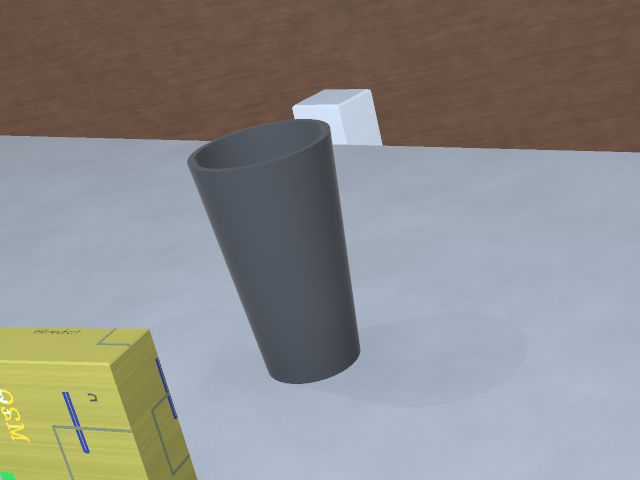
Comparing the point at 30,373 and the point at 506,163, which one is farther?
the point at 506,163

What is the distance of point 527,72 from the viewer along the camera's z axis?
125.18 inches

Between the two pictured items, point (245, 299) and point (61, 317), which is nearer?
point (245, 299)

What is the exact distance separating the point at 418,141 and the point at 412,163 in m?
2.564

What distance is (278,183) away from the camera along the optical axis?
444mm

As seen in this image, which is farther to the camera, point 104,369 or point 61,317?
point 61,317

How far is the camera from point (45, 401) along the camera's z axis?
390mm

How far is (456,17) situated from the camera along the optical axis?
3.133 meters

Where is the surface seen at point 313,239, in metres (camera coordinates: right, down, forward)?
(-0.003, 0.000, 0.461)

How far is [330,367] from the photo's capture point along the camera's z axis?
1.601 feet

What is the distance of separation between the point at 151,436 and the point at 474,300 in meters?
0.204

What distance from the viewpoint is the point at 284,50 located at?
321.2 centimetres

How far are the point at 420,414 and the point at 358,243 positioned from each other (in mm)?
205

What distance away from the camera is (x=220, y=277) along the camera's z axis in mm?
634

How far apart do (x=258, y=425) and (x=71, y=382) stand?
110 mm

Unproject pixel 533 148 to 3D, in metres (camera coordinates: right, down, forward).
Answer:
(0.667, -0.286, 3.270)

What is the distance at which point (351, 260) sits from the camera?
0.613 metres
